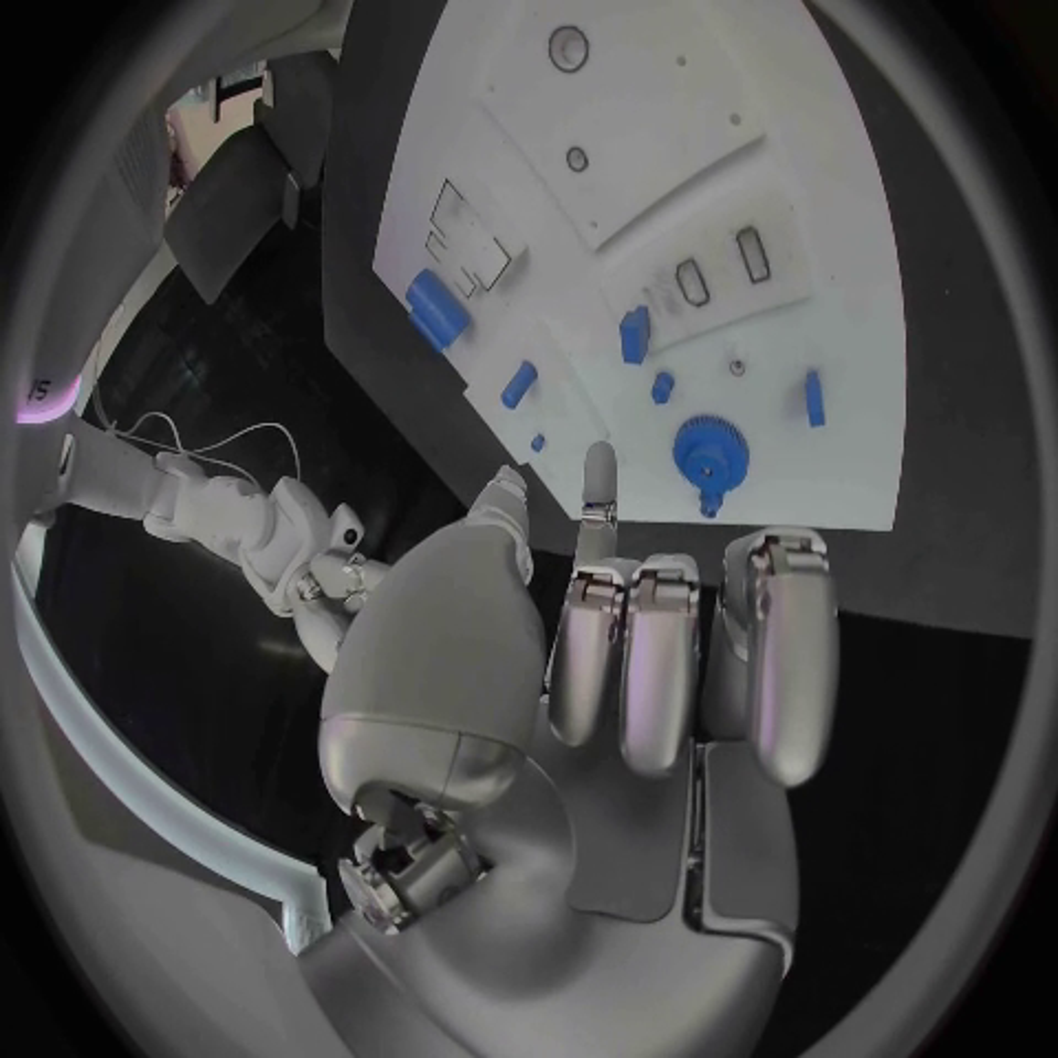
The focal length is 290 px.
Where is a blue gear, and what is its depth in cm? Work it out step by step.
Position in the image: (706, 457)
Edge pixels: (692, 417), (731, 491)
Size in the image = √((731 - 692)² + (491 - 417)²) = 84 px
True size ≈ 5.6 cm
Depth = focal length · true size / size in the image = 290 · 5.6 / 84 = 19.3 cm
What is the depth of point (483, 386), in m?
0.296
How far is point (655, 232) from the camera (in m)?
0.123
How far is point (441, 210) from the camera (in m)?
0.153
